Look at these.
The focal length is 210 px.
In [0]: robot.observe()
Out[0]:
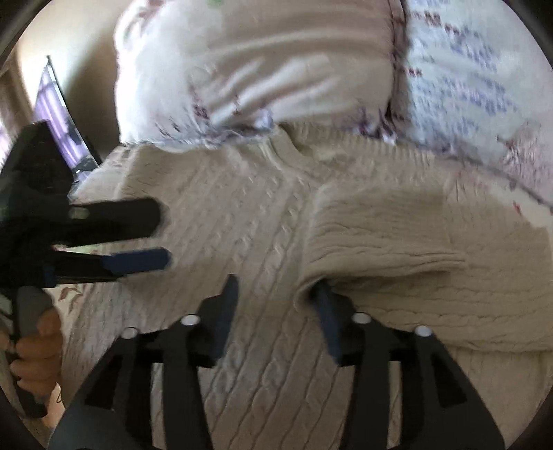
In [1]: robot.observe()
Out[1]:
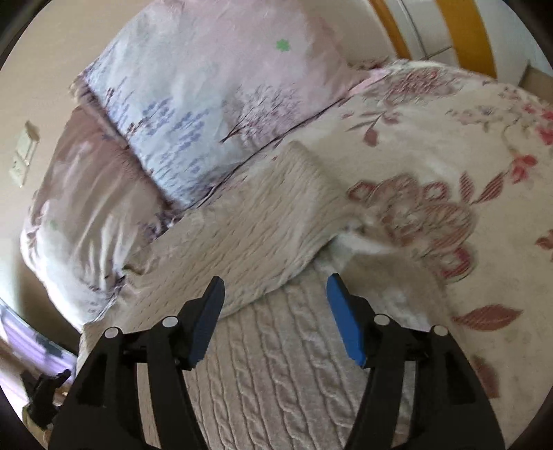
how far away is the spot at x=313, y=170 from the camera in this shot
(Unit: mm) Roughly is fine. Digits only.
188
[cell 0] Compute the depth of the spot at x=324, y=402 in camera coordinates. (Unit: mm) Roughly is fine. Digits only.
93
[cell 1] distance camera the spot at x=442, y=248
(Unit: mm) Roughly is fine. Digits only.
103
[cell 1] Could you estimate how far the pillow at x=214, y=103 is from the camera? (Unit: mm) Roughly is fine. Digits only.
261
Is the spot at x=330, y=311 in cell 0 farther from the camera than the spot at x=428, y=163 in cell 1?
No
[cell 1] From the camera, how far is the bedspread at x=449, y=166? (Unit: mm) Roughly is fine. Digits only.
130
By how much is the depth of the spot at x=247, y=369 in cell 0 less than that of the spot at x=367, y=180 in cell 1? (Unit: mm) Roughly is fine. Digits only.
62
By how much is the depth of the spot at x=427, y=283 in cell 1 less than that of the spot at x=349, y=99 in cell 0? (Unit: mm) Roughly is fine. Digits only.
101
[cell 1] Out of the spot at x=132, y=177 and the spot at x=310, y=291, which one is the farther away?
spot at x=132, y=177
